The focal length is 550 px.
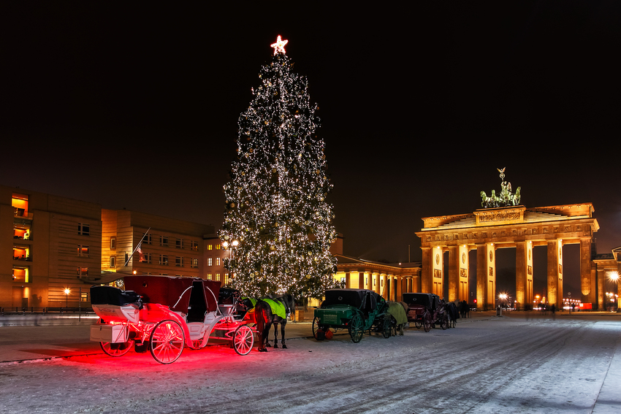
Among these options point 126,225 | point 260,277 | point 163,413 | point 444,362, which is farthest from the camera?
point 126,225

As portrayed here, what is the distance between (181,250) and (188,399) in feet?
220

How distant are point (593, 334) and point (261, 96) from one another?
20057 millimetres

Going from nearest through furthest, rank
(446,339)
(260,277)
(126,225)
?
(446,339) < (260,277) < (126,225)

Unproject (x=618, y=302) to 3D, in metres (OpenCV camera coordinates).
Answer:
(39.45, 12.26, 70.25)

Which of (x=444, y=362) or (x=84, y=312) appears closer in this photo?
(x=444, y=362)

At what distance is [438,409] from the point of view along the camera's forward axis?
26.8 ft

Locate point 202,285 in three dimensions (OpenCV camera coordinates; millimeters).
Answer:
(-2798, 2029, 14234)

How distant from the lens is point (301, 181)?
29.1 metres

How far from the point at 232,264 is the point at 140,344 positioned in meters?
15.8

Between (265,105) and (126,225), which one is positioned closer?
(265,105)

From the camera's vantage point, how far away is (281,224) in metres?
28.3

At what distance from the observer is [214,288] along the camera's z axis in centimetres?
1473

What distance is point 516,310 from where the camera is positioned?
72125mm

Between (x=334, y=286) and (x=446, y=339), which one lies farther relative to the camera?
(x=334, y=286)

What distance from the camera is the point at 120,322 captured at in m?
13.1

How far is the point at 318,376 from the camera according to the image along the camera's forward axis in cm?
1131

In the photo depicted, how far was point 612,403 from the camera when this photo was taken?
8516 mm

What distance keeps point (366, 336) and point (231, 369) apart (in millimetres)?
11431

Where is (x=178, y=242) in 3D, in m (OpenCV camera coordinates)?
(-17.71, 4.81, 73.62)

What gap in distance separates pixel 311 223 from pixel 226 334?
1387 centimetres

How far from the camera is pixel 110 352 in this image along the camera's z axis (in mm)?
13758

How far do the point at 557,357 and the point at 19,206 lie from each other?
166ft
